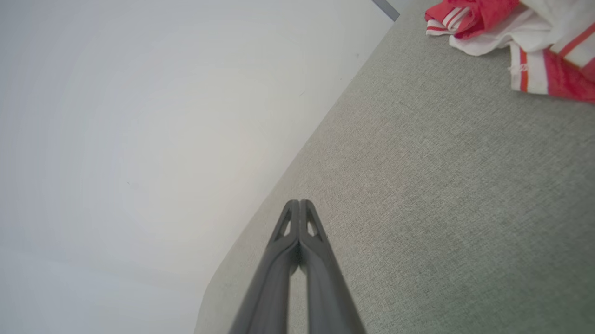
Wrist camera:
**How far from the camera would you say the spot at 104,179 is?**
0.687 m

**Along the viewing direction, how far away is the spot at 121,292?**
0.949 m

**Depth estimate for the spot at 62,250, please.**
0.838 m

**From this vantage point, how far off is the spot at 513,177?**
0.127 m

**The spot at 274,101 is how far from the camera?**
0.606 m

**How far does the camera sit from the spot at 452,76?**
0.195 m

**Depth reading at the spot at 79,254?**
0.862 m

